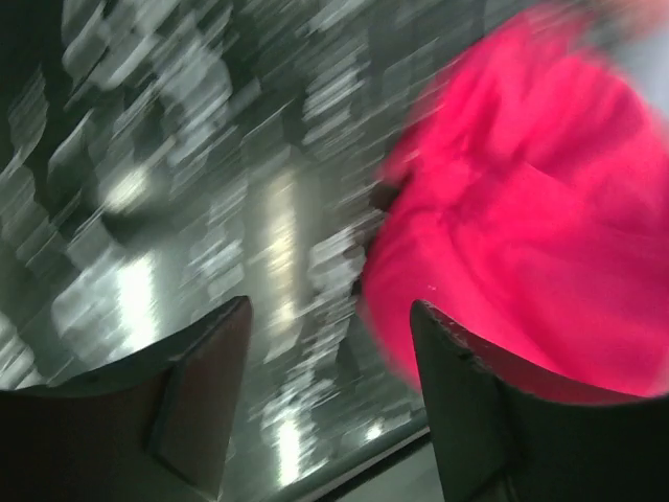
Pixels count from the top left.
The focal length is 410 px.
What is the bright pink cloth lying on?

A dark surface with pale markings

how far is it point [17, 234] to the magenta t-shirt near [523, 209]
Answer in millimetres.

348mm

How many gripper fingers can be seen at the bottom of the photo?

Two gripper fingers can be seen.

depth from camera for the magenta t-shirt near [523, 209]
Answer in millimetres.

348mm

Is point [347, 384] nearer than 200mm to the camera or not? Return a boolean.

false

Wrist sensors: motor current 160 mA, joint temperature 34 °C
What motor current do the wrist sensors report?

The motor current is 160 mA.

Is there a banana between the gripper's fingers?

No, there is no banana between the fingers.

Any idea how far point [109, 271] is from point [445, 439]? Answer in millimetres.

185mm

